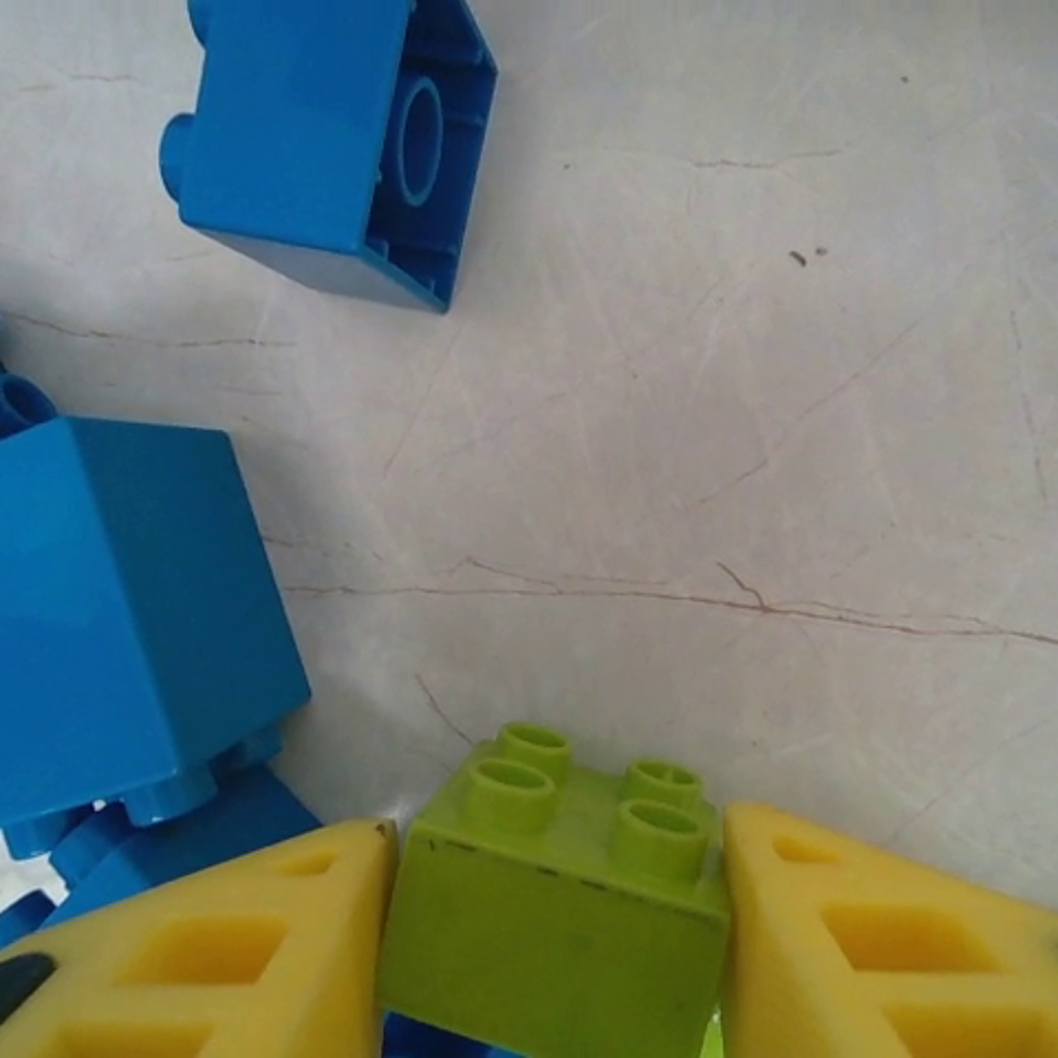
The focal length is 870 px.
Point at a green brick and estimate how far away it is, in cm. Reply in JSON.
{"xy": [558, 924], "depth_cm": 7.8}
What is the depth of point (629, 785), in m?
0.099
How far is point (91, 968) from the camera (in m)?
0.061
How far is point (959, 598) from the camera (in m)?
0.102
